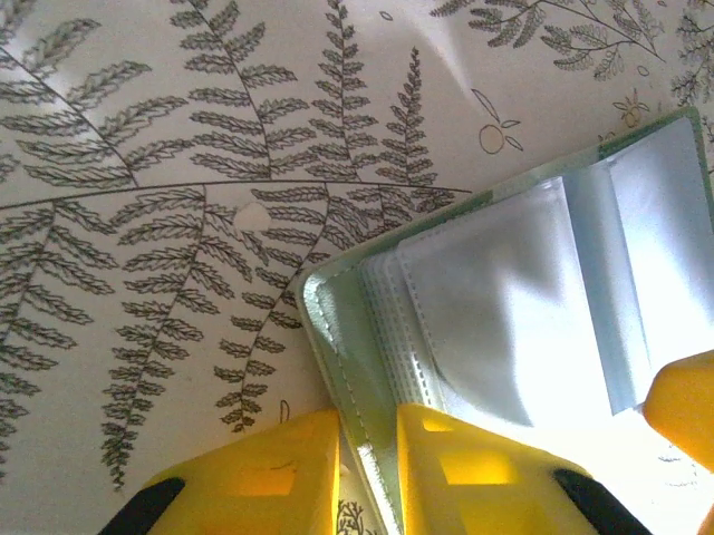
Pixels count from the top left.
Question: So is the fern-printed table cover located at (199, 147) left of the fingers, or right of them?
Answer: Left.

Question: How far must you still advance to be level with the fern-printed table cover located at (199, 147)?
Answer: 0.015 meters.

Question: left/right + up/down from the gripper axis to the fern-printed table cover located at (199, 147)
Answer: Left: 0.033 meters, up: 0.057 meters.

